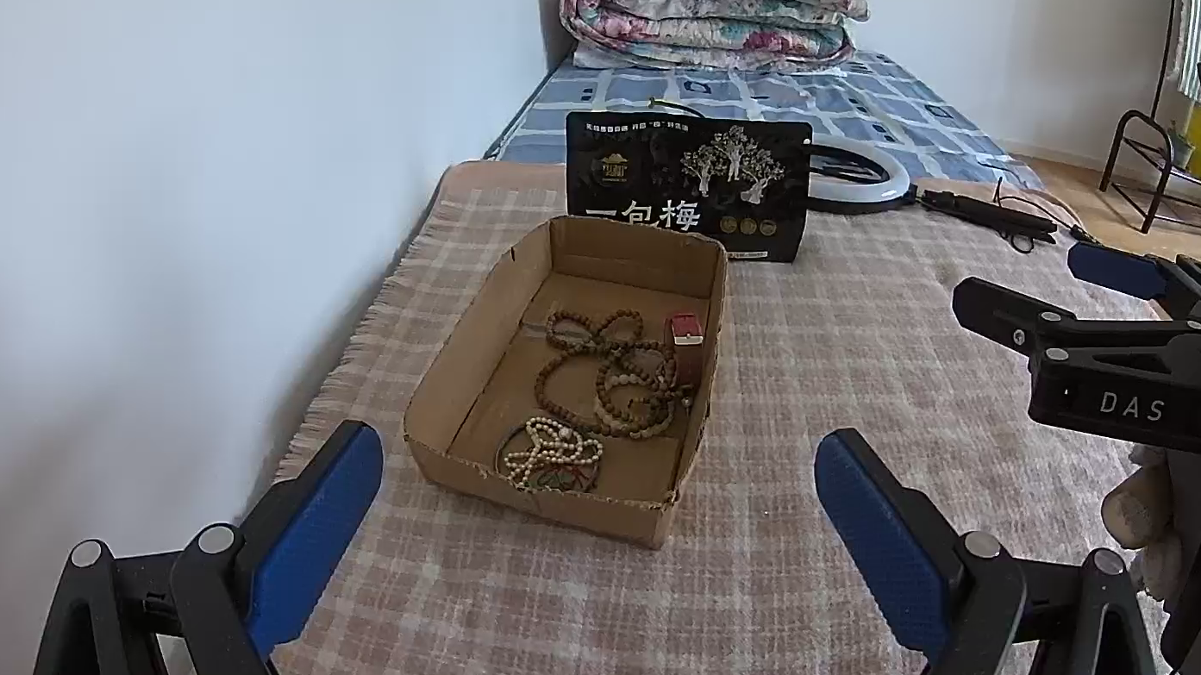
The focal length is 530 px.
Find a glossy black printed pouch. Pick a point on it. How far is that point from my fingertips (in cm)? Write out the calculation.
Where the fingertips would meet: at (592, 416), depth ≈ 13.1 cm
Glossy black printed pouch: at (685, 186), depth ≈ 49.7 cm
Ahead = object depth - fingertip depth = 49.7 - 13.1 = 36.6 cm
Right of the fingertips ≈ 8.8 cm
Down from the fingertips ≈ -12.2 cm
Distance = √(ahead² + right² + down²) = √(36.6² + 8.8² + (-12.2)²) = 39.6 cm
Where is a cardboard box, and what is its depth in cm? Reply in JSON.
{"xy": [453, 415], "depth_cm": 35.0}
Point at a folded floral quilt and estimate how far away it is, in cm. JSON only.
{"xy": [711, 3], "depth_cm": 109.3}
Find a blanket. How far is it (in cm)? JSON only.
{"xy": [765, 596], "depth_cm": 25.7}
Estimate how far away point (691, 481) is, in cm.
32.5
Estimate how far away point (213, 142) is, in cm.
28.2
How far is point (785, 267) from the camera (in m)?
0.508
